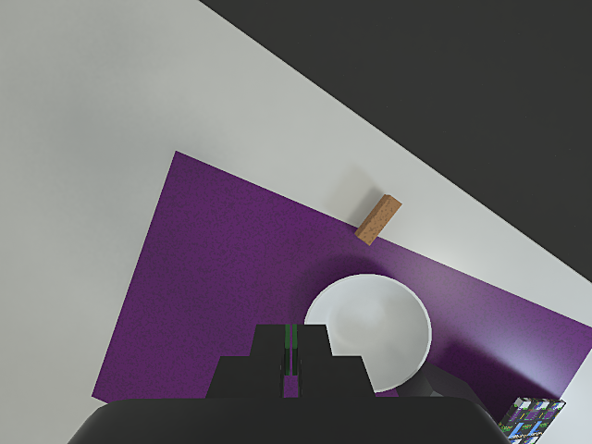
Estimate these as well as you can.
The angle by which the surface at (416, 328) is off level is 53°.
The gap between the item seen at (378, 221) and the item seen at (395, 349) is 31 mm.
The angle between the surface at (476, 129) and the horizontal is 0°.
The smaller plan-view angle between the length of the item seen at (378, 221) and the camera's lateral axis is 54°.
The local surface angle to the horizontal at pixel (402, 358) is 51°.
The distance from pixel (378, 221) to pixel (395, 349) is 162 mm.
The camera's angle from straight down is 8°.
